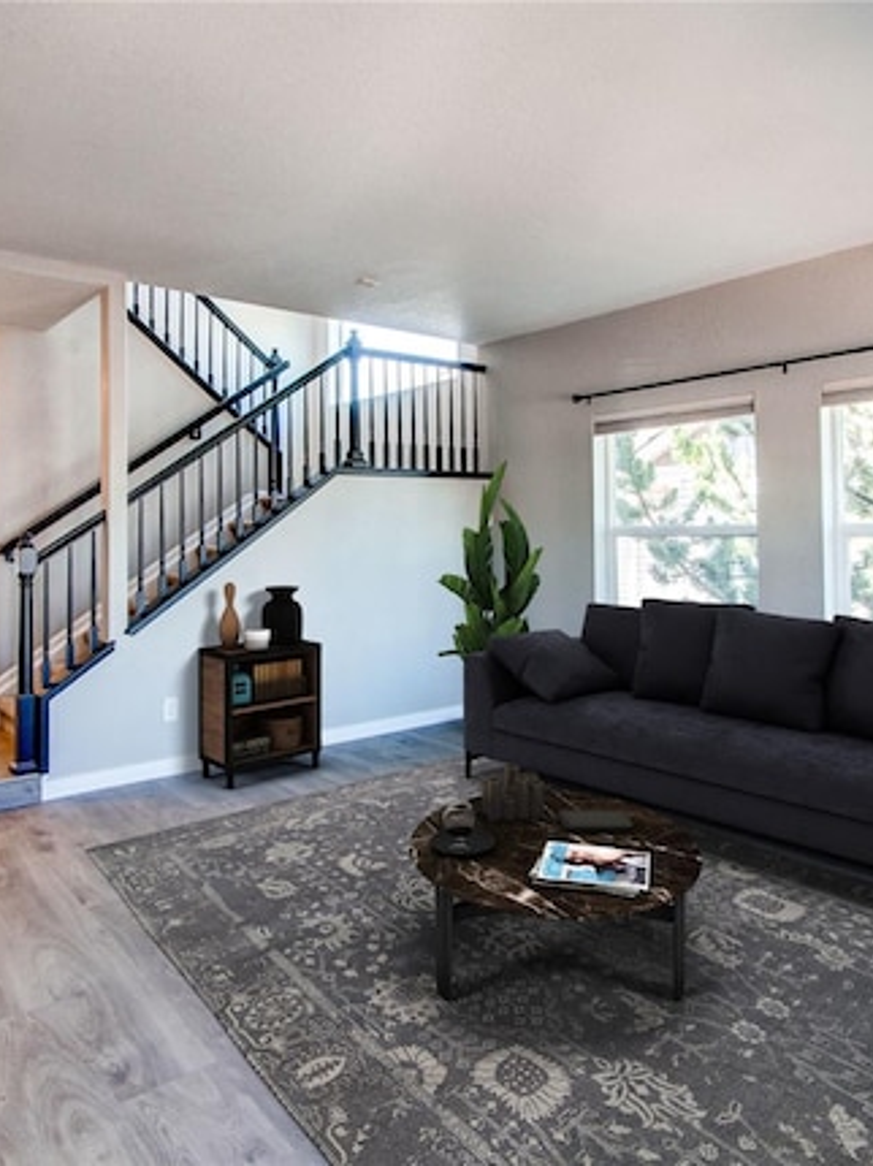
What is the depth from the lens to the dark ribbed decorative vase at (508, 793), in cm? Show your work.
Opposite edges: (480, 793), (544, 793)
Physical span parallel to the image plane: about 22.0 cm
Span in the image = 544 - 480 = 64 px
Focal length: about 820 px
Depth = focal length * physical span / span in the image = 820 * 22.0 / 64 = 281.9 cm
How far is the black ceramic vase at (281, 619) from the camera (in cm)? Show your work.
Opposite edges: (281, 584), (281, 646)
Physical span parallel to the image plane: about 37.4 cm
Span in the image = 646 - 584 = 62 px
Depth = focal length * physical span / span in the image = 820 * 37.4 / 62 = 494.6 cm
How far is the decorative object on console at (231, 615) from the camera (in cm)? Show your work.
Opposite edges: (228, 582), (230, 649)
Physical span parallel to the image plane: about 39.5 cm
Span in the image = sqrt((230 - 228)^2 + (649 - 582)^2) = 67 px
Depth = focal length * physical span / span in the image = 820 * 39.5 / 67 = 483.4 cm
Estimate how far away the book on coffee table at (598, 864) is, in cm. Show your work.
Opposite edges: (535, 860), (652, 876)
Physical span parallel to the image plane: about 34.4 cm
Span in the image = sqrt((652 - 535)^2 + (876 - 860)^2) = 118 px
Depth = focal length * physical span / span in the image = 820 * 34.4 / 118 = 239.1 cm
